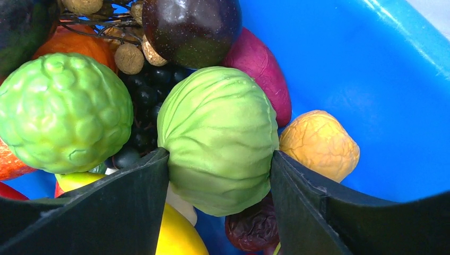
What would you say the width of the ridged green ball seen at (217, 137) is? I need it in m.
approx. 0.065 m

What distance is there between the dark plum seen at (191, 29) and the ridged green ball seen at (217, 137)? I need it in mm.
approx. 66 mm

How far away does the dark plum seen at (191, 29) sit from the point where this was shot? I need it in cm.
approx. 13.4 cm

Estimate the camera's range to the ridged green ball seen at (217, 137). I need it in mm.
approx. 119 mm

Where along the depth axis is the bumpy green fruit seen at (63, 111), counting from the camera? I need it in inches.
approx. 4.4 in

